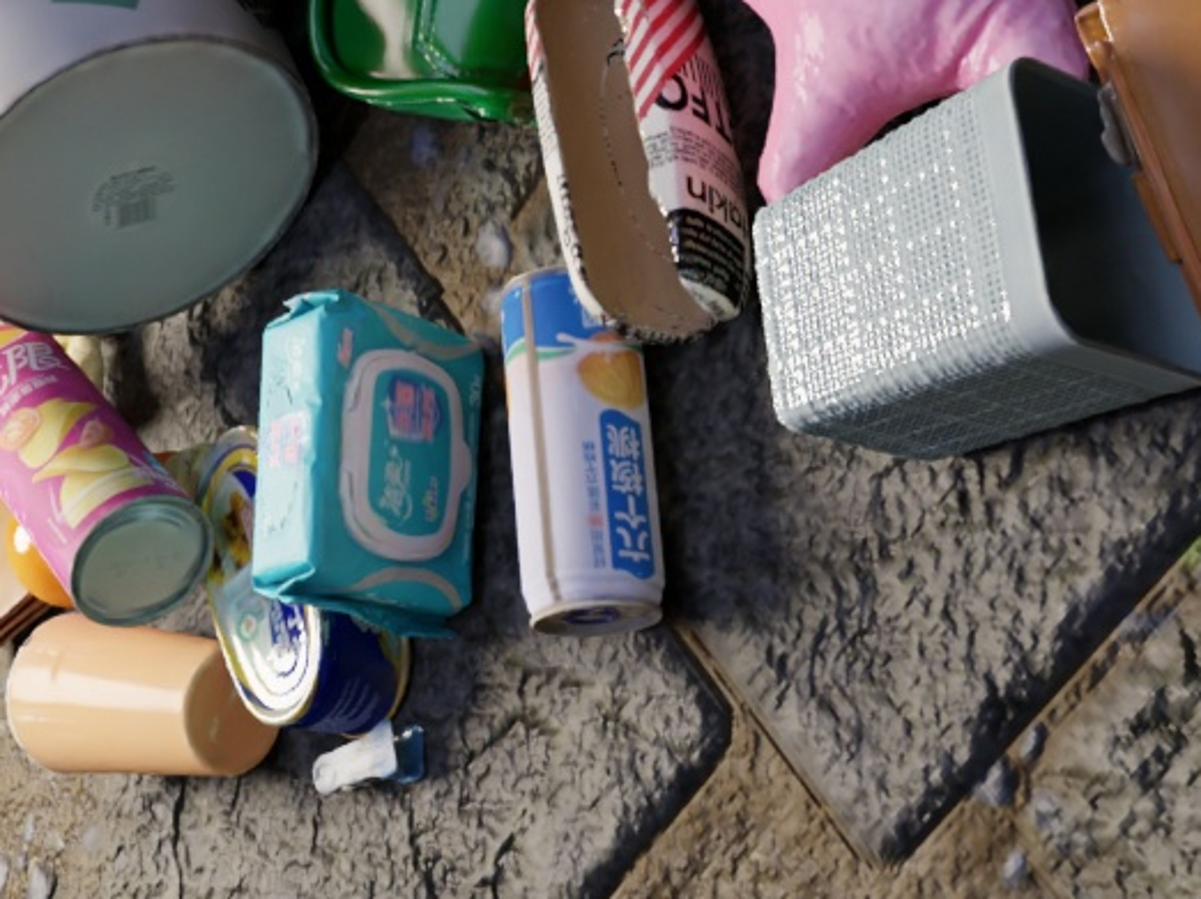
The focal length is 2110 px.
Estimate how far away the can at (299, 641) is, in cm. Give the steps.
Opposite edges: (195, 472), (389, 737)
True size ≈ 14.4 cm
Apparent size = √((389 − 195)² + (737 − 472)²) = 328 px
Depth = focal length × true size / apparent size = 2110 × 14.4 / 328 = 92.6 cm
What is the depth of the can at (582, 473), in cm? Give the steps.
Opposite edges: (563, 268), (593, 634)
True size ≈ 13.9 cm
Apparent size = √((593 − 563)² + (634 − 268)²) = 367 px
Depth = focal length × true size / apparent size = 2110 × 13.9 / 367 = 79.9 cm
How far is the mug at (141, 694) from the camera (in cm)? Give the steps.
Opposite edges: (7, 723), (278, 731)
True size ≈ 12.6 cm
Apparent size = √((278 − 7)² + (731 − 723)²) = 271 px
Depth = focal length × true size / apparent size = 2110 × 12.6 / 271 = 98.1 cm
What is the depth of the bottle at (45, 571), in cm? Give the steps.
Opposite edges: (5, 550), (210, 460)
True size ≈ 10.8 cm
Apparent size = √((210 − 5)² + (550 − 460)²) = 224 px
Depth = focal length × true size / apparent size = 2110 × 10.8 / 224 = 101.7 cm
